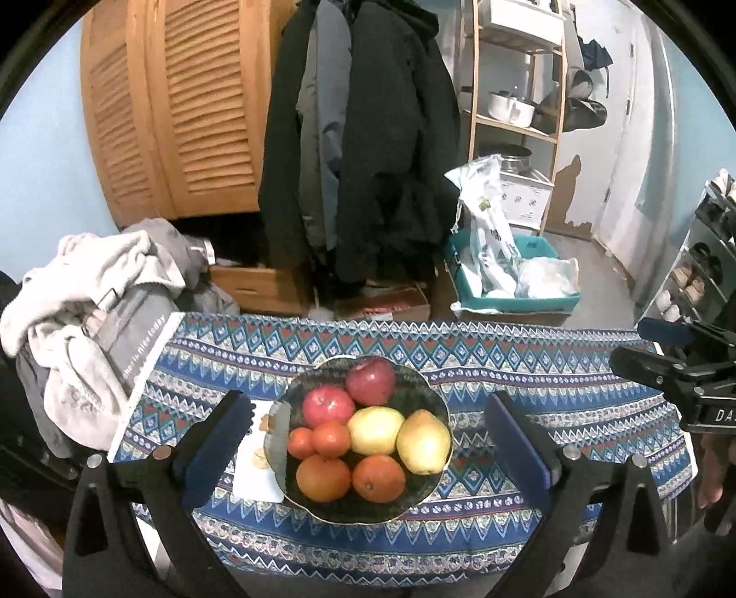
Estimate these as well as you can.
Compute the depth of the dark bowl at (412,393) in camera coordinates. (Unit: mm)
Answer:
384
With the gripper opened to 30 millimeters, will the red apple at (371,381) fit between the fingers? Write 1 for yes and 0 for no.
Answer:
0
What's the spatial distance between the red apple at (371,381) and the teal bin at (530,245) in mm?
Answer:
713
How far from the camera would you say the yellow fruit at (374,426) is in mm?
Answer:
327
